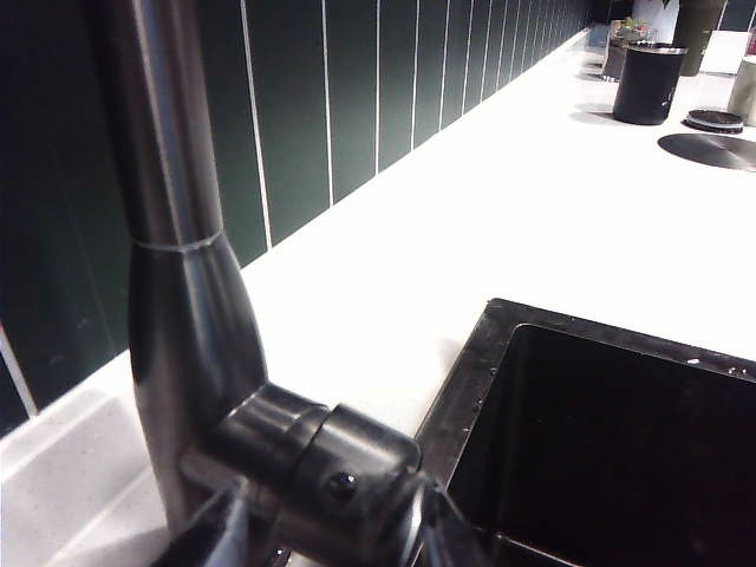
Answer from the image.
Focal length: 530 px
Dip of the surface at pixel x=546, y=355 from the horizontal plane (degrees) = 80
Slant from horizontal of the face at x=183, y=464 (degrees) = 83
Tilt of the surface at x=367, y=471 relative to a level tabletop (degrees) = 16
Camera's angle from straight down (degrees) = 58
